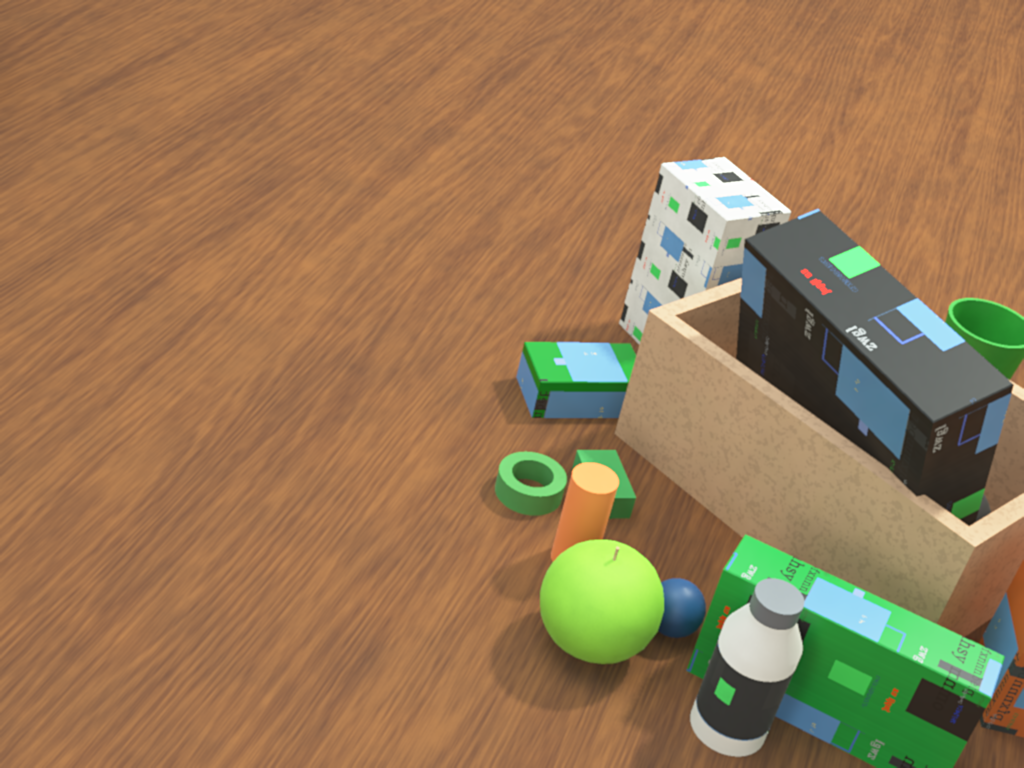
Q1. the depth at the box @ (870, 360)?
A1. 91.4 centimeters

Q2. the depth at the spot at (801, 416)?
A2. 97.9 centimeters

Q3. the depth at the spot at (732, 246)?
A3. 112.9 centimeters

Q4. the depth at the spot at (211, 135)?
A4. 141.6 centimeters

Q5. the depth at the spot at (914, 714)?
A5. 85.3 centimeters

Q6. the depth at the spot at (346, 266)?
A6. 126.0 centimeters

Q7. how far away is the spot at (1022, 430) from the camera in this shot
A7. 105.8 centimeters

